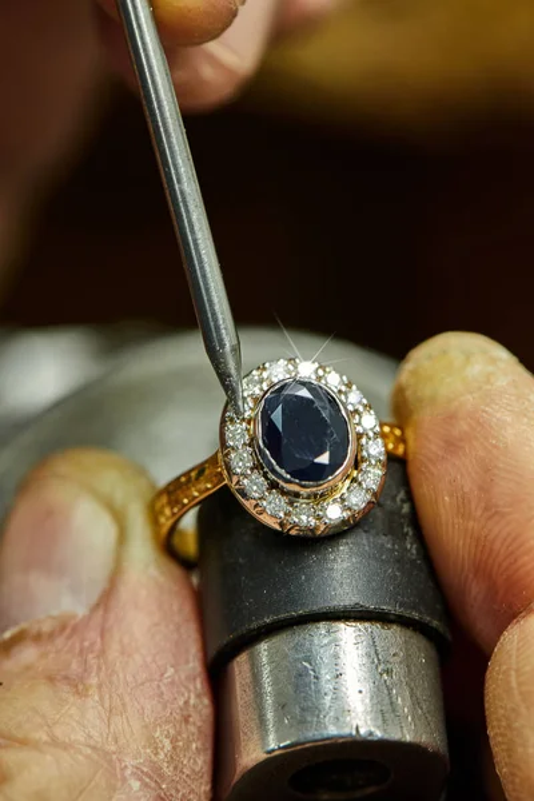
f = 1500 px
- estimated width of the gold ring seen at (x=289, y=455): 2 centimetres
- length of the engraved ring shank seen at (x=208, y=485): 2 centimetres
